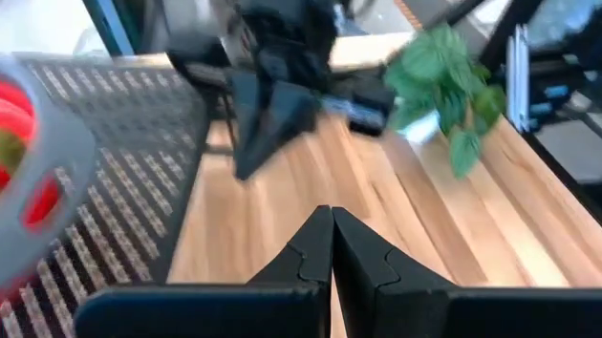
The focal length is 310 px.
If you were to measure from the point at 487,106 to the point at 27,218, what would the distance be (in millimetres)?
441

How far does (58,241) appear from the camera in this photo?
0.126 metres

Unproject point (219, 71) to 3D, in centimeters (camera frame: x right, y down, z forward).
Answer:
(-6.8, -8.1, 25.7)

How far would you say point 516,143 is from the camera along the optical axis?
473 millimetres

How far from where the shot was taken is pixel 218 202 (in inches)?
15.18

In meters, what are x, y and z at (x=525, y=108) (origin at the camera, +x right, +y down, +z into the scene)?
(0.362, -0.098, 0.493)

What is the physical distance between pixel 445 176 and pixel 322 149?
0.175 m

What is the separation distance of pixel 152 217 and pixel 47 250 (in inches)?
3.72

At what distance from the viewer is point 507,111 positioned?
510 mm

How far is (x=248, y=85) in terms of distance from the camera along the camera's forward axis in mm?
231

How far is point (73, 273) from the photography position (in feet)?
0.625

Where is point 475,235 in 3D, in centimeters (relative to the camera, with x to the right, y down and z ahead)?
(21.3, 8.1, 37.2)

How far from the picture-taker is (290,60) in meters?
0.236

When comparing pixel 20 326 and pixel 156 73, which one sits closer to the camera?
pixel 20 326

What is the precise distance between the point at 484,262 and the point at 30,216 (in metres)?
0.404

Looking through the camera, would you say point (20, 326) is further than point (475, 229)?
No

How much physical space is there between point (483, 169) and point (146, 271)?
436mm

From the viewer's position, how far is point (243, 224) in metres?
0.369

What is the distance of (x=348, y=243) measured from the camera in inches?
3.04

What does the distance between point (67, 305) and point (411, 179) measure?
1.251 ft

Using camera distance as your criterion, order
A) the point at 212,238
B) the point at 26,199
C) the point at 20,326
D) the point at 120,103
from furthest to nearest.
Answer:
1. the point at 212,238
2. the point at 120,103
3. the point at 20,326
4. the point at 26,199

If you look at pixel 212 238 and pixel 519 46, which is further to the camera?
pixel 519 46

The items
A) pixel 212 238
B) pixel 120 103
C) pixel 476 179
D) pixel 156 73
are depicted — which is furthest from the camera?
pixel 476 179
